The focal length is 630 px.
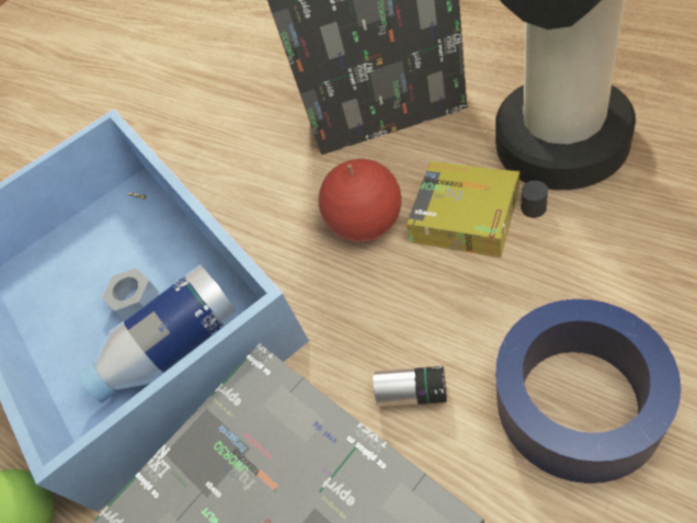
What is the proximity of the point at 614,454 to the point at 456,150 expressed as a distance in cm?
31.6

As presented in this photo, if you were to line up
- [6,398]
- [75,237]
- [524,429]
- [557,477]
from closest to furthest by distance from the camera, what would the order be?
[524,429] → [557,477] → [6,398] → [75,237]

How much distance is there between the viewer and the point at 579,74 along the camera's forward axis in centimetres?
46.3

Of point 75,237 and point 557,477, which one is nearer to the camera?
point 557,477

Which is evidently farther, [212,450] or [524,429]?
[212,450]

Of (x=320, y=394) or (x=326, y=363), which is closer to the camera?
(x=320, y=394)

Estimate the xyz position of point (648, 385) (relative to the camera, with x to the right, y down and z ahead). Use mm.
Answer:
(187, 77, 392)

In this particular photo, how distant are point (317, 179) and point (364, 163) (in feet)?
0.325

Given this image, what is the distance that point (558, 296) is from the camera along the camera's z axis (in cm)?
48.4

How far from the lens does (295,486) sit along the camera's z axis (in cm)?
39.0

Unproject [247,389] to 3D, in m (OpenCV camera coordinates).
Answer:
(-0.070, 0.089, 0.435)

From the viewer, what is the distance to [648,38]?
62.0cm

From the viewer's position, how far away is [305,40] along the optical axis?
0.519 metres

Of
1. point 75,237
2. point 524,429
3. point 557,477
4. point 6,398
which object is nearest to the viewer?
point 524,429

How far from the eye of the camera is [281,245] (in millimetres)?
571

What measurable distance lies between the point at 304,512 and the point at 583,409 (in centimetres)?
20.2

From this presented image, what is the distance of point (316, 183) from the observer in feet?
1.983

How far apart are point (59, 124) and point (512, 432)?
62.4 centimetres

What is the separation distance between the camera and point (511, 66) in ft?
2.096

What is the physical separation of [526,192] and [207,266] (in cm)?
28.6

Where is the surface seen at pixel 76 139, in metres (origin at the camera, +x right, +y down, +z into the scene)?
(-0.260, -0.116, 0.599)

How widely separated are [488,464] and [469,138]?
1.003 ft

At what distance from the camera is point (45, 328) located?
1.870ft
